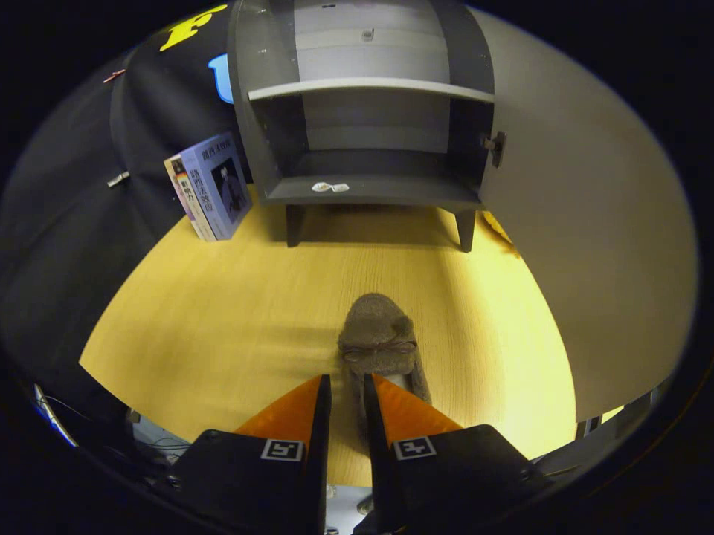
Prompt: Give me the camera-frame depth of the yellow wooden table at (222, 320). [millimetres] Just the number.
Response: 319

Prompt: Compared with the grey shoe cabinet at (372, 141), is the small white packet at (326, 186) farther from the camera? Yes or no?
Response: no

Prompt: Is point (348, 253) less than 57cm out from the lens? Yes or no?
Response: yes

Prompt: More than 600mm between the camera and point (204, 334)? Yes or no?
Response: no

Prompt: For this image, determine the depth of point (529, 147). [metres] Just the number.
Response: 0.179

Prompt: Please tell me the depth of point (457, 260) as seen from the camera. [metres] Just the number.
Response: 0.397

